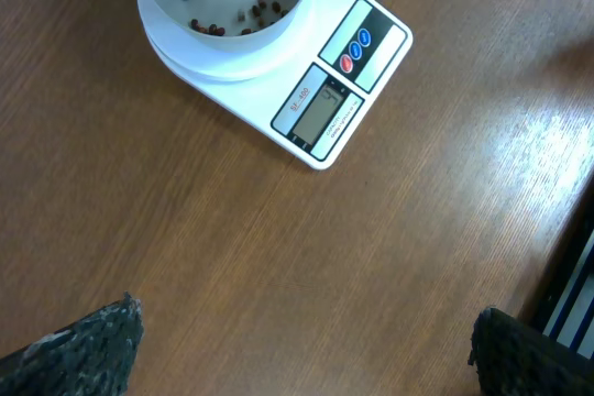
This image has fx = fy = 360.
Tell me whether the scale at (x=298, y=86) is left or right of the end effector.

Left.

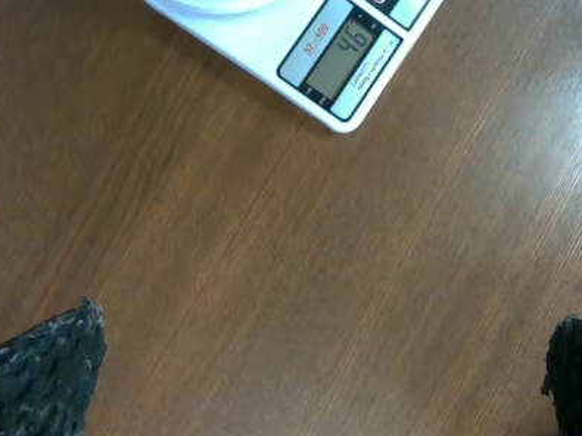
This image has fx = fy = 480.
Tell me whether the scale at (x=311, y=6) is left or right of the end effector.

Left.

